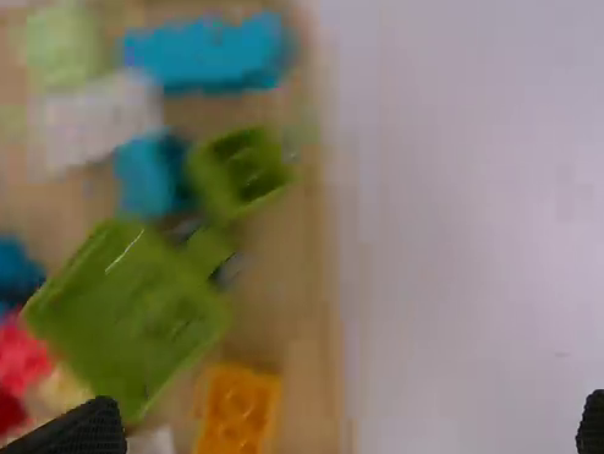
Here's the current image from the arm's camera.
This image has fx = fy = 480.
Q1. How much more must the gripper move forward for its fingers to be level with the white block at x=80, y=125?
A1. 14.9cm

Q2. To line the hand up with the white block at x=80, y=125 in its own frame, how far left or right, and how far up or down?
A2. Left 12.4cm; up 2.7cm

